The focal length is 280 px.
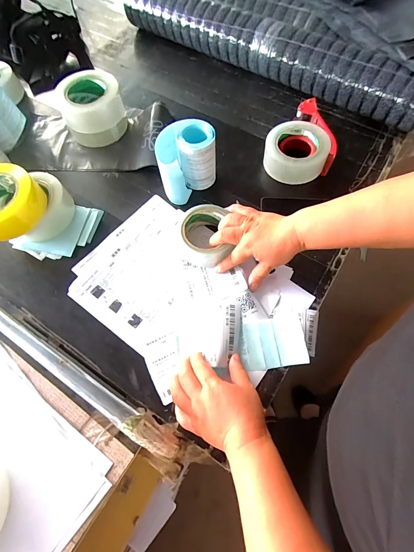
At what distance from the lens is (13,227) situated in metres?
0.470

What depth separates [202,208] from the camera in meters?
0.481

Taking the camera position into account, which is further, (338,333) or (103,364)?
(338,333)

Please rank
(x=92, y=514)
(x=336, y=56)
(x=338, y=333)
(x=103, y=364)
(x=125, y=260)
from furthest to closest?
(x=338, y=333)
(x=336, y=56)
(x=125, y=260)
(x=103, y=364)
(x=92, y=514)

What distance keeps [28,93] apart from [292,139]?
0.683 m

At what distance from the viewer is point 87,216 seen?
537 millimetres

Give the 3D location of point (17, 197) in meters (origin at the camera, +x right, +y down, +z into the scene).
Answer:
(-0.312, -0.129, 0.460)

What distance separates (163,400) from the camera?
407mm

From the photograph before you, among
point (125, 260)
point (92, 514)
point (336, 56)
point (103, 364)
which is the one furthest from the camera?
point (336, 56)

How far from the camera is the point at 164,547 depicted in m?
0.980

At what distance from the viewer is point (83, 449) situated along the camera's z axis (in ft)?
1.160

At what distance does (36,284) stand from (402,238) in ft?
1.863

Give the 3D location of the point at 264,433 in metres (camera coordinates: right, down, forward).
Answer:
(0.068, 0.188, 0.332)

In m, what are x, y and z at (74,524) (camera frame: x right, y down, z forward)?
(-0.154, 0.289, 0.324)

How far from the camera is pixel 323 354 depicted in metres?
1.282

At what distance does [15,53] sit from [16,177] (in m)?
0.537

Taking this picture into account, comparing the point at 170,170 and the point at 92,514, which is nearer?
the point at 92,514

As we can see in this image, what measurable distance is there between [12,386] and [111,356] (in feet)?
0.438

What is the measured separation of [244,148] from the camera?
60.1 cm

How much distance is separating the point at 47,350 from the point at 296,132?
1.888ft

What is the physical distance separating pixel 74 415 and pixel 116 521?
1.027 feet

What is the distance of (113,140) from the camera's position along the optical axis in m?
0.615

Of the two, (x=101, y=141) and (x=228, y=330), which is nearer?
(x=228, y=330)
